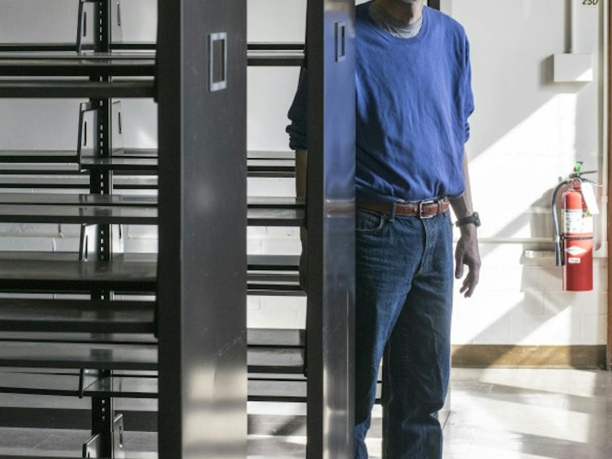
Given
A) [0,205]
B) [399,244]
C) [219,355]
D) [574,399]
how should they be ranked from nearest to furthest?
1. [219,355]
2. [0,205]
3. [399,244]
4. [574,399]

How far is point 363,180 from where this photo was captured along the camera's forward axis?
3.47 m

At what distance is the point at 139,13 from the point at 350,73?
2897 millimetres

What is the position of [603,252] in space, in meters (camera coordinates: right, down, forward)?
(1.38, 0.11, 6.20)

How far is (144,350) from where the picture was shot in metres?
3.16

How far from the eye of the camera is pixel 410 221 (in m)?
3.46

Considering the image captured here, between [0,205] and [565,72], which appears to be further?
[565,72]

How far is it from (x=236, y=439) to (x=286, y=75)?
382 cm

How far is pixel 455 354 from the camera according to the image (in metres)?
6.28

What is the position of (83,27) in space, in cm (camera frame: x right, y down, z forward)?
(-66, -60, 386)

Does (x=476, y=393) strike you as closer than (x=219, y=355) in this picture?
No

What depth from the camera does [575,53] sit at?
602 cm

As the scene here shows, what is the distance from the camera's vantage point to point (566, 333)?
6.25m

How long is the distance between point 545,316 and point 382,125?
300cm

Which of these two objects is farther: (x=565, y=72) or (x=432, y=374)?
(x=565, y=72)

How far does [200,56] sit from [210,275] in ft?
1.14

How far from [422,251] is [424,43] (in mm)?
553

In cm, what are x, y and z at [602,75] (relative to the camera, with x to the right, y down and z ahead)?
(136, -71, 607)

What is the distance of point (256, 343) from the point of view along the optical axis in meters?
3.57

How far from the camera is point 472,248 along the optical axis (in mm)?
3819

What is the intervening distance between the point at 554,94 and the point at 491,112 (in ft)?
0.97

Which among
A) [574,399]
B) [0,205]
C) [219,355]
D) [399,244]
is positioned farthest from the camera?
[574,399]

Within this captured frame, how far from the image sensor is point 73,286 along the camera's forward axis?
2.31 m
